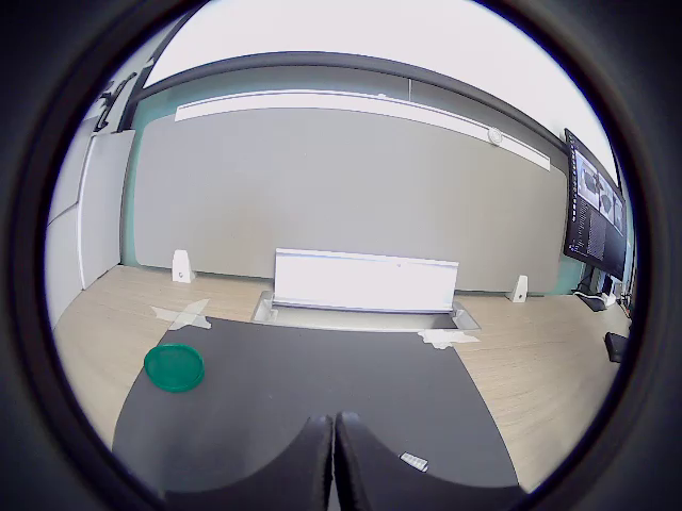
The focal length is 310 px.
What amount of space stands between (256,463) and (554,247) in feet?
2.186

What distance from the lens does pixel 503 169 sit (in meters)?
0.432

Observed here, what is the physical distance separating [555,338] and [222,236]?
63.3 cm

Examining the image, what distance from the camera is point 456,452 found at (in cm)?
19.1

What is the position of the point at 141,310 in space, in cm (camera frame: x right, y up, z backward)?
(-32.2, -7.4, -35.4)

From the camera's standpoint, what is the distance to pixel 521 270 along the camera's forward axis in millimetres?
517

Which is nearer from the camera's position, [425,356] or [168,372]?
[168,372]

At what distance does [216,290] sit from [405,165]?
1.206 feet

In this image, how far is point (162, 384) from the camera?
224 mm

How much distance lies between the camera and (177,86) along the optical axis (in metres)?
0.392

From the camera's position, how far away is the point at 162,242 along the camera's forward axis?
463mm

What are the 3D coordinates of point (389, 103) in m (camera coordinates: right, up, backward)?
(0.068, 0.242, -0.386)

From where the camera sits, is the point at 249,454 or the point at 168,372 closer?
the point at 249,454

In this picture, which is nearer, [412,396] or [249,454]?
[249,454]

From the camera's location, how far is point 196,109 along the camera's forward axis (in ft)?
1.205

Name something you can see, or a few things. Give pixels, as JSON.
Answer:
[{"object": "terminal", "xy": [412, 463]}, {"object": "monitor", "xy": [594, 219]}]

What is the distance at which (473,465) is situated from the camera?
0.548ft

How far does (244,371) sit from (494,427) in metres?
0.282
